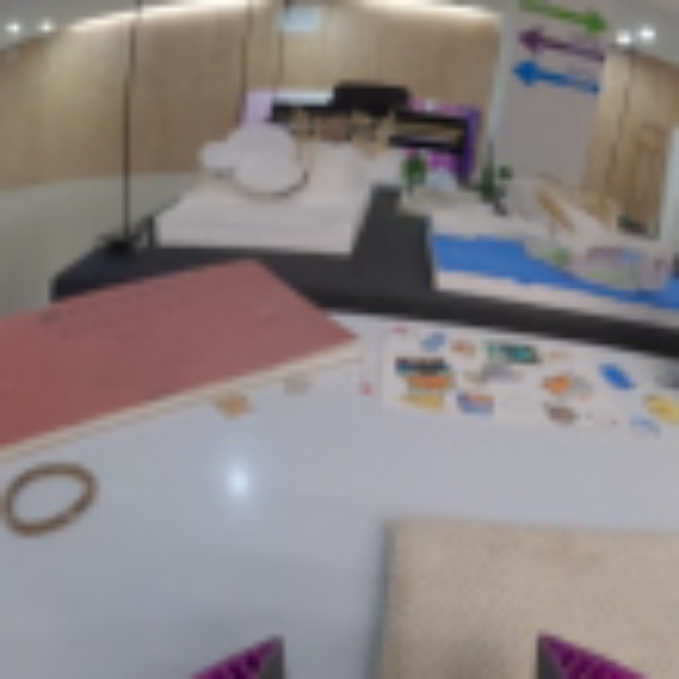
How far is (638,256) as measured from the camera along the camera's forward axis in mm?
727

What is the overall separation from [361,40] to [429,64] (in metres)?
0.739

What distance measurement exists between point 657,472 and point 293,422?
11.72 inches

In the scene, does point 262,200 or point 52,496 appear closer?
point 52,496

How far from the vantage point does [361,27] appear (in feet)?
16.080

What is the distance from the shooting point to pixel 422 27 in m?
4.824

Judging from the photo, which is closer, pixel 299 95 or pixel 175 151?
pixel 299 95

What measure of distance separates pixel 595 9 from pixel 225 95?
385.3 centimetres

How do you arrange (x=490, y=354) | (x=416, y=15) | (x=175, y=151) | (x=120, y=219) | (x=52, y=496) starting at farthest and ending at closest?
(x=175, y=151), (x=416, y=15), (x=120, y=219), (x=490, y=354), (x=52, y=496)

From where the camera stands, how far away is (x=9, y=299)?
273.4cm

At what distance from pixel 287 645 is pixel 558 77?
11.746ft

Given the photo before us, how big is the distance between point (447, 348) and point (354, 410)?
15.0cm

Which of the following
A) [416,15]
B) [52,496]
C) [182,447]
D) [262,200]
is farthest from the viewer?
[416,15]

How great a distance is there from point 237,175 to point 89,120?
5.820 meters

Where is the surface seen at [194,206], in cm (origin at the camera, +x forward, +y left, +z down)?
(90.5, 25.5, -23.8)

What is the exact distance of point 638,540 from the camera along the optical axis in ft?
0.927

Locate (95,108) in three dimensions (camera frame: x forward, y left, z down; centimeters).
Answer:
(537.1, 287.8, -280.3)

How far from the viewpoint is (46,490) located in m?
0.326

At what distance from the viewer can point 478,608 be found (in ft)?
0.779

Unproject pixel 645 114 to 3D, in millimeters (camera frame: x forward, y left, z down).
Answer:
(4686, -3044, -2561)

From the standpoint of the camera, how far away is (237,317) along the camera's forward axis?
1.798ft

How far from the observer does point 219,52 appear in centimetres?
511.6
